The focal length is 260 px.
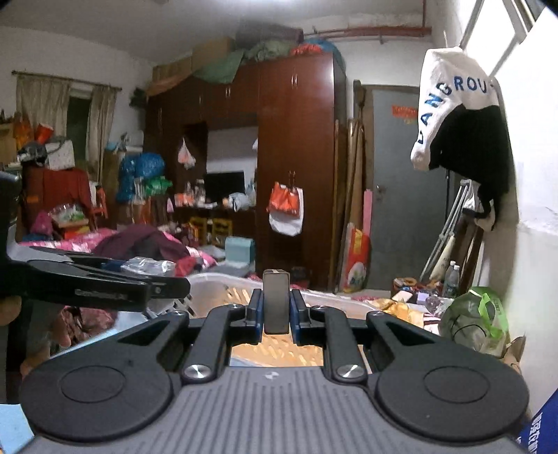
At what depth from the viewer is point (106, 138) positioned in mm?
2990

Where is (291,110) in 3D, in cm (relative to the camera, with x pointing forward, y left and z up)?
(227.6, -15.0, 116.4)

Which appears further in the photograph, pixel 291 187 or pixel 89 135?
pixel 89 135

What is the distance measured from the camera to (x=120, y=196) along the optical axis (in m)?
2.943

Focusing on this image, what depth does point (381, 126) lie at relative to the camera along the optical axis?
223.3 cm

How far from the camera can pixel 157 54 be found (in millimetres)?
3075

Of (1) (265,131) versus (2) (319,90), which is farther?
(1) (265,131)

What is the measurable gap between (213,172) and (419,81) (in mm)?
2662

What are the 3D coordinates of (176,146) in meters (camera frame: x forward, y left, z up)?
(2.966, 1.245, 1.077)

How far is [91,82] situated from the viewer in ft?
8.392

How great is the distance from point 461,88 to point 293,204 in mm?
1722

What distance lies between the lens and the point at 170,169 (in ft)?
9.991

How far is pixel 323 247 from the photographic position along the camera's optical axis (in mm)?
2343

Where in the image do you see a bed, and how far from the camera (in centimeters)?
(87, 240), 158.9 centimeters

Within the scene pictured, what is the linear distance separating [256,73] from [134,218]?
2.174 m

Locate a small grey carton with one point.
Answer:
[276,300]

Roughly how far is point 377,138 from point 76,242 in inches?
106.31

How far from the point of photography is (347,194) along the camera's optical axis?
2.480m

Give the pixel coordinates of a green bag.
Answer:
[478, 321]

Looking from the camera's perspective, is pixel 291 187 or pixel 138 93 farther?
pixel 138 93
